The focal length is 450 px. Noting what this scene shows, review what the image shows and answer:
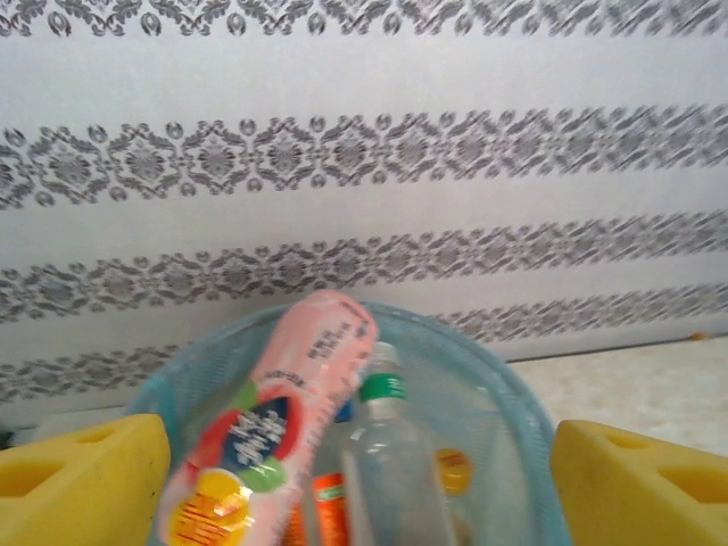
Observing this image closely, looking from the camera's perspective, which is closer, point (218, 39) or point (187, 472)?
point (187, 472)

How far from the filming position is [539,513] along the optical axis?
25.6cm

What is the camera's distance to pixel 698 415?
23.84 inches

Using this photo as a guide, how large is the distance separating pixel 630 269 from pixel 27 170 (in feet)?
2.26

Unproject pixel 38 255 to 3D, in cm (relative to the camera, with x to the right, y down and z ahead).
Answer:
(-30.1, -2.0, 41.9)

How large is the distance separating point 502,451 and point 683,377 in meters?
0.52

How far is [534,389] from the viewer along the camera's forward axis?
62.7 centimetres

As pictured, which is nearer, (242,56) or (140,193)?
(242,56)

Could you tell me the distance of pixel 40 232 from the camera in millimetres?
405

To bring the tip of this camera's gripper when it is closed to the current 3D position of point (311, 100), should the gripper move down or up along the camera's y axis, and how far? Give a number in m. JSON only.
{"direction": "up", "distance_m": 0.183}

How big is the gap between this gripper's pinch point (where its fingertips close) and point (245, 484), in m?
0.16

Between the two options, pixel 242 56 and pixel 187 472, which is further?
pixel 242 56

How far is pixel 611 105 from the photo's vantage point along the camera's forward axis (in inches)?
17.01

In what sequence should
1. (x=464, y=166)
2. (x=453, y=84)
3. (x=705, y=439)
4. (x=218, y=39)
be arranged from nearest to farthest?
(x=218, y=39)
(x=453, y=84)
(x=464, y=166)
(x=705, y=439)

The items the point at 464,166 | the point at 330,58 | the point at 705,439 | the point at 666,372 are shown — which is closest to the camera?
the point at 330,58

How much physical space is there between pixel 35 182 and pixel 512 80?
42.3cm

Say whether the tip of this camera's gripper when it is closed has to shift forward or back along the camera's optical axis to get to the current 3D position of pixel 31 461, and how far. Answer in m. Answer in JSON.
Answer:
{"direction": "back", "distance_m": 0.022}

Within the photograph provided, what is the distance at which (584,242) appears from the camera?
55.0 cm

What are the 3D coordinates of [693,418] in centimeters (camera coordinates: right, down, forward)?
(45.9, 19.2, 60.2)

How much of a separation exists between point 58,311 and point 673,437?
758 mm

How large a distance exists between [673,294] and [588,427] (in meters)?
0.71

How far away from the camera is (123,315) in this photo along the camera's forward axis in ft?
1.60

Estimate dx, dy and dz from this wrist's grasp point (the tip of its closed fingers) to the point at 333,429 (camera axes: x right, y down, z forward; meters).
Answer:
(-0.017, 0.073, 0.222)

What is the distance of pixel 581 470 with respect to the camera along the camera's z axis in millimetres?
83

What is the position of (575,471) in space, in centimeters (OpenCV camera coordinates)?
(4.2, 3.8, 8.5)

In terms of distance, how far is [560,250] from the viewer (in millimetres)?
552

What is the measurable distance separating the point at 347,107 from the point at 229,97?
0.324 feet
